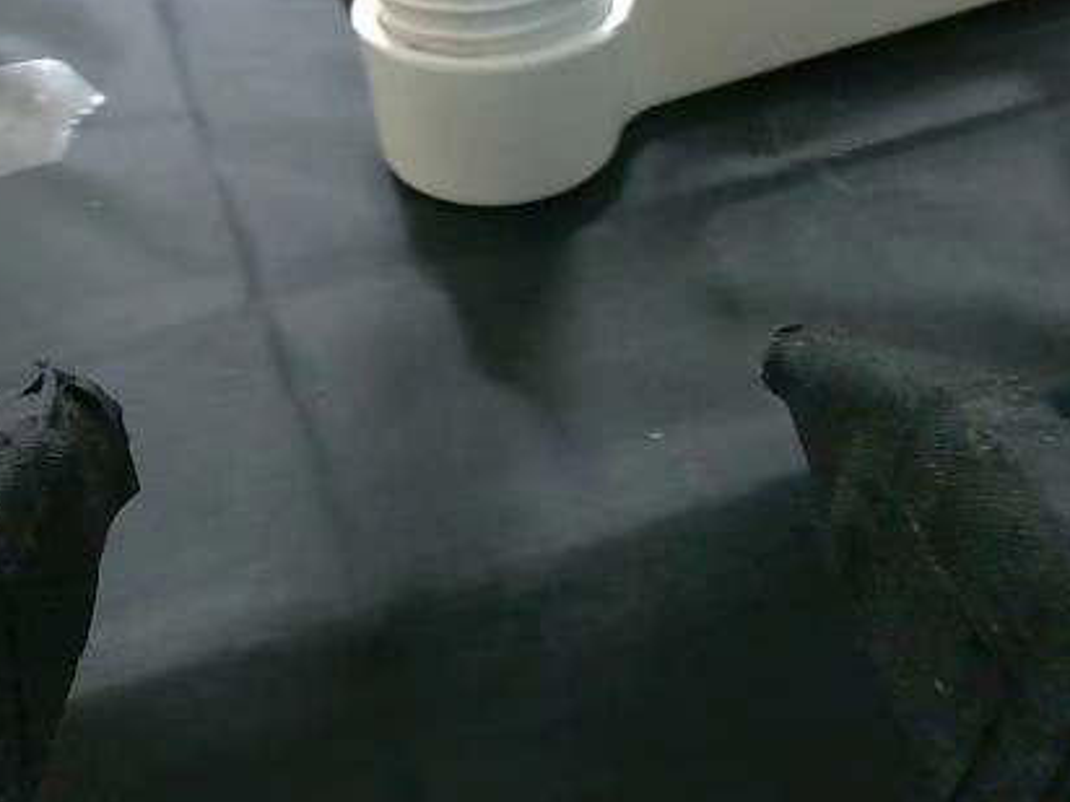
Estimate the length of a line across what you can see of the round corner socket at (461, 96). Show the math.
Real size ≈ 5.1 cm
Endpoints: (371, 93), (628, 104)
Apparent size = √((628 − 371)² + (104 − 93)²) = 257 px
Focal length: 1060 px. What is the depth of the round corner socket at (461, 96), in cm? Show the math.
Depth = focal length × real size / apparent size = 1060 × 5.1 / 257 = 21.0 cm
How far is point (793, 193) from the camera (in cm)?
20.3
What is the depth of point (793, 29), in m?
0.22
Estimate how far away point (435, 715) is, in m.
0.15
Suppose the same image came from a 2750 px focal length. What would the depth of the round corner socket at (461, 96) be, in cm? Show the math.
Depth = focal length × real size / apparent size = 2750 × 5.1 / 257 = 54.6 cm
